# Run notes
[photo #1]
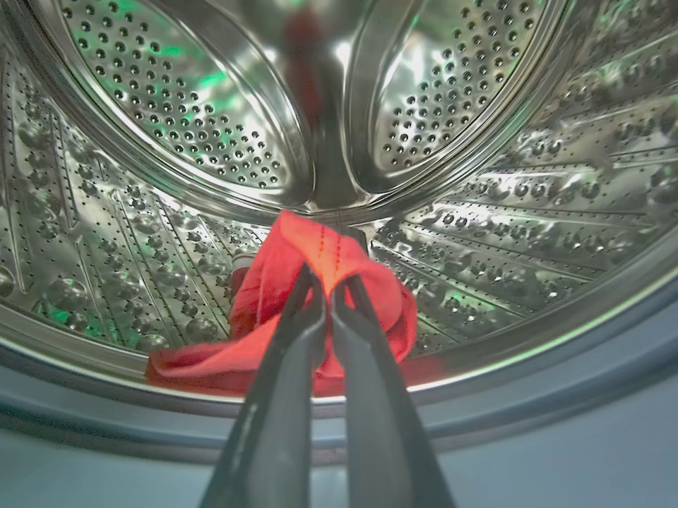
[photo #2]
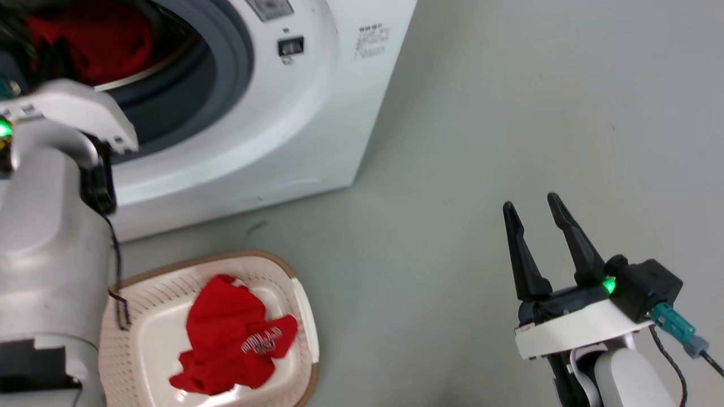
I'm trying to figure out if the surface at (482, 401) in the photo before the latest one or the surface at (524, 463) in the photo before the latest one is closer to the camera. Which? Looks like the surface at (524, 463) in the photo before the latest one.
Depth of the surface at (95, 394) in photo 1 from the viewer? Around 16.4 centimetres.
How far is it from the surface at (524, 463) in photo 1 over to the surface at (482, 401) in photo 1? 3.3 centimetres
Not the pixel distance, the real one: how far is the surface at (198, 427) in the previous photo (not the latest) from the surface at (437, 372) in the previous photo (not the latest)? About 13.3 centimetres apart.
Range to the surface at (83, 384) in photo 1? It's 16.3 centimetres away.
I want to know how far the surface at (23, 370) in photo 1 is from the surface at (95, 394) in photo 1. Straight line: 3.2 centimetres.
